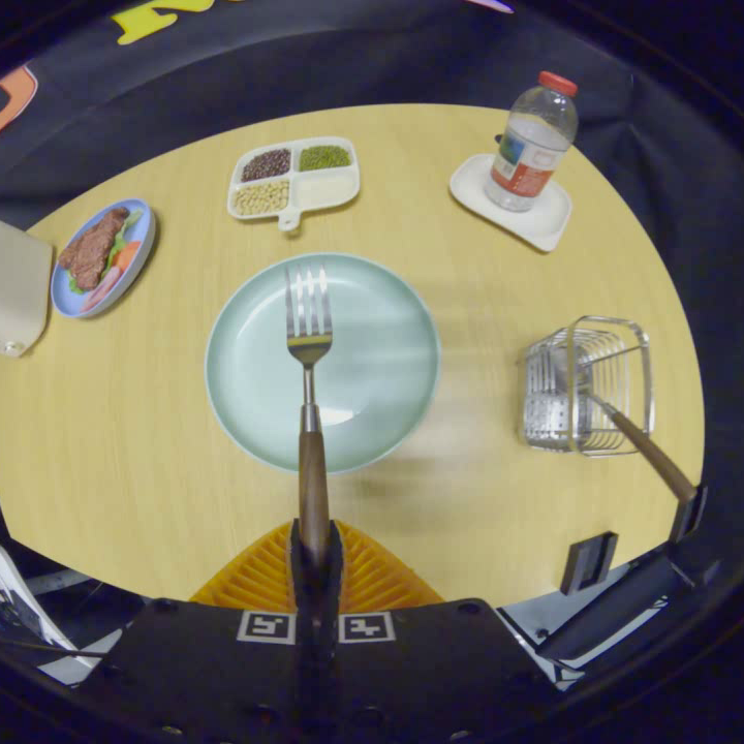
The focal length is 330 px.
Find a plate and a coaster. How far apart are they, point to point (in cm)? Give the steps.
Plate: at (371, 310), depth ≈ 28.9 cm
Coaster: at (547, 222), depth ≈ 27.7 cm
Gap in the image plane ≈ 25.2 cm
Depth gap = 28.9 - 27.7 = 1.2 cm
Total distance = √(gap in the image plane² + depth gap²) = √(25.2² + 1.2²) = 25.2 cm
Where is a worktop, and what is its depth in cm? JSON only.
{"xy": [123, 465], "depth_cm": 30.5}
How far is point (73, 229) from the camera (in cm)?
42.1
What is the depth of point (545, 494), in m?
0.23
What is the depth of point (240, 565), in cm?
9.3
